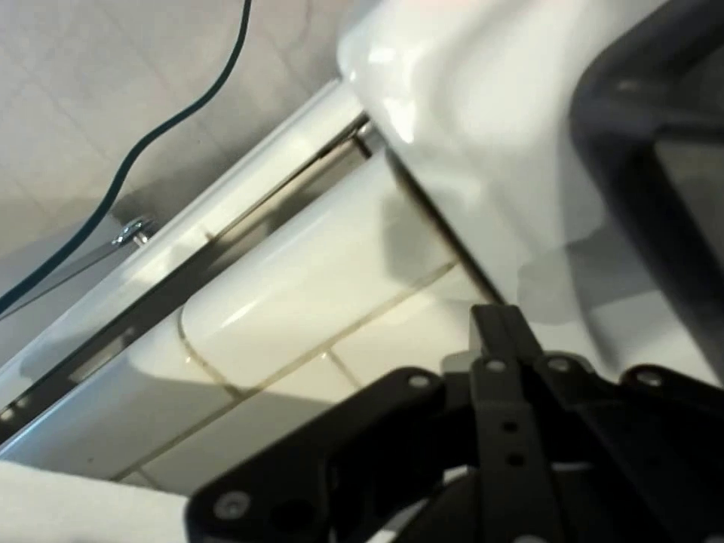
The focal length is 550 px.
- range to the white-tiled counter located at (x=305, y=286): 19.9 cm
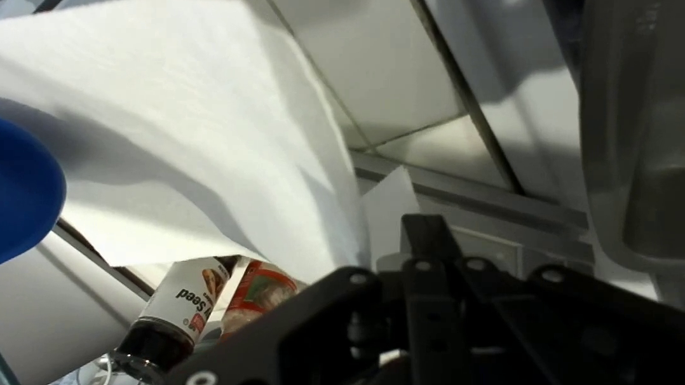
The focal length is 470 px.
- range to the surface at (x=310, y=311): 10.6 cm
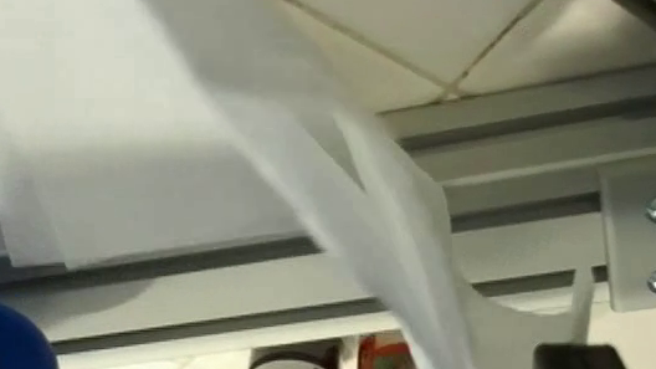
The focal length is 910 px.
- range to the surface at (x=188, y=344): 36.3 cm
